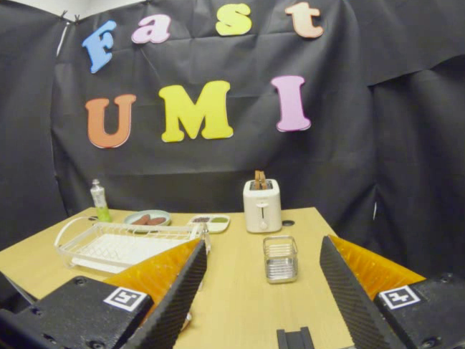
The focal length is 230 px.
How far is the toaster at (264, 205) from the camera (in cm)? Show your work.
Actual size ≈ 12.0 cm
Edges: (244, 207), (280, 204)
Size in the image = √((280 - 244)² + (207 - 204)²) = 36 px
Distance from the camera = focal length × actual size / size in the image = 230 × 12.0 / 36 = 76.7 cm
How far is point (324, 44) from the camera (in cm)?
106.9
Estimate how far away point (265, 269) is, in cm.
46.2
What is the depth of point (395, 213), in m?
0.932
